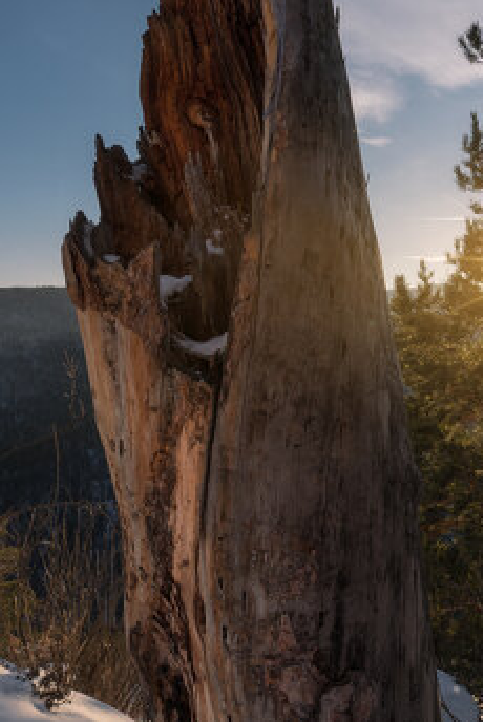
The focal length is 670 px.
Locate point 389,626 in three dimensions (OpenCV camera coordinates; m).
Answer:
(0.30, 0.51, 1.31)

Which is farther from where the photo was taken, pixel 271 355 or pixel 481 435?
pixel 481 435

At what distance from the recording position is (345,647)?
127 cm

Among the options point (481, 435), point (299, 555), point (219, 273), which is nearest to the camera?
point (299, 555)

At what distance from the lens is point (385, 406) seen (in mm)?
1375

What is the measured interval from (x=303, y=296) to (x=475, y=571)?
516 inches

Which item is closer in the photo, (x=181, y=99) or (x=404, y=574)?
(x=404, y=574)

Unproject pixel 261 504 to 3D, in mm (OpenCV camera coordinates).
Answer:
(46, 267, 1286)

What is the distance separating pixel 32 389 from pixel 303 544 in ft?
246

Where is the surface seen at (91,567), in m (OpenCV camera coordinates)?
(-1.39, 1.96, 6.76)

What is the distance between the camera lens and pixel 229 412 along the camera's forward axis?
4.36 ft

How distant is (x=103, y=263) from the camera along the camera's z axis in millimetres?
1519

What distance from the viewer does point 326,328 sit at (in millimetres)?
1309

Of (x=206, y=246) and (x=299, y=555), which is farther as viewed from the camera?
(x=206, y=246)

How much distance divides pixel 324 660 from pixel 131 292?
829mm

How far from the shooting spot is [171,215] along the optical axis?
1.70 meters

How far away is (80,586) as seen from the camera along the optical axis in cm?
623

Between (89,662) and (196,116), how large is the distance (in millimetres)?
5462

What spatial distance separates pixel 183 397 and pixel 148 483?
24cm

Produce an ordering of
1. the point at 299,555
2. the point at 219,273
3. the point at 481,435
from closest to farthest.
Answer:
1. the point at 299,555
2. the point at 219,273
3. the point at 481,435

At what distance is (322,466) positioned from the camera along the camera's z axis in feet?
4.23

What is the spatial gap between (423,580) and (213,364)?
636 mm

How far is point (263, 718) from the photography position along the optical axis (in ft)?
4.24
